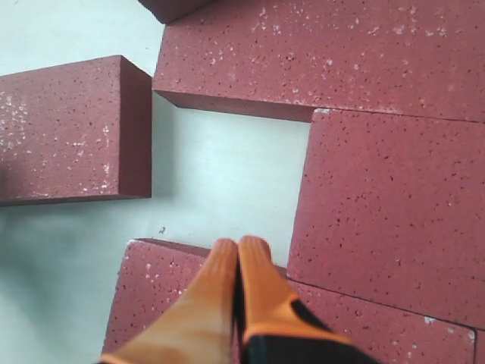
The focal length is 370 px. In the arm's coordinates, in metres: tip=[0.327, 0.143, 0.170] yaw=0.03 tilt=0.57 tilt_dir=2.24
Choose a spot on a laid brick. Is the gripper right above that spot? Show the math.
Laid brick: at (394, 213)
Going straight down, the gripper lands at: (309, 233)
Offset right in the picture ≈ 0.052 m
Offset up in the picture ≈ 0.014 m
Picture right, in the arm's axes = (cos(yaw), sin(yaw)) = (cos(0.03), sin(0.03)) = (1.000, 0.030)
Picture up, in the arm's axes = (-sin(yaw), cos(yaw)) = (-0.030, 1.000)
Move = offset right · picture right + offset up · picture up = 0.052 · (1.000, 0.030) + 0.014 · (-0.030, 1.000) = (0.052, 0.016) m
Goal = tip + move = (0.327, 0.143) + (0.052, 0.016) = (0.379, 0.159) m
Distance to move = √(0.052² + 0.016²) = 0.054 m
Lined up (within 0.02 m)? 0.054 ≥ 0.02, so no
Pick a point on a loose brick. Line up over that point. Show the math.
Loose brick: at (69, 129)
Going straight down, the gripper lands at: (309, 233)
Offset right in the picture ≈ -0.203 m
Offset up in the picture ≈ 0.078 m
Picture right, in the arm's axes = (cos(yaw), sin(yaw)) = (cos(0.03), sin(0.03)) = (1.000, 0.030)
Picture up, in the arm's axes = (-sin(yaw), cos(yaw)) = (-0.030, 1.000)
Move = offset right · picture right + offset up · picture up = -0.203 · (1.000, 0.030) + 0.078 · (-0.030, 1.000) = (-0.205, 0.072) m
Goal = tip + move = (0.327, 0.143) + (-0.205, 0.072) = (0.122, 0.215) m
Distance to move = √((-0.205)² + 0.072²) = 0.217 m
Lined up before moving (within 0.02 m)? 0.217 ≥ 0.02, so no
